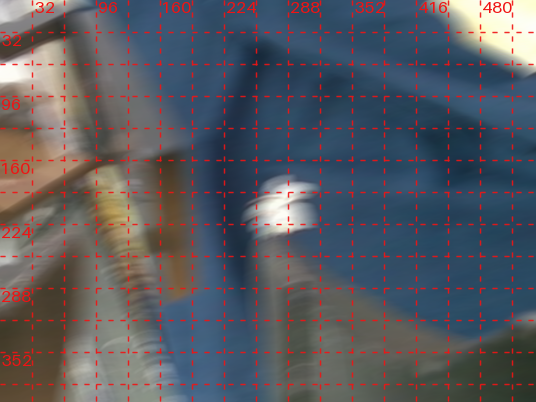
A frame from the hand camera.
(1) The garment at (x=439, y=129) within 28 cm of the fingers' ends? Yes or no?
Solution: Yes
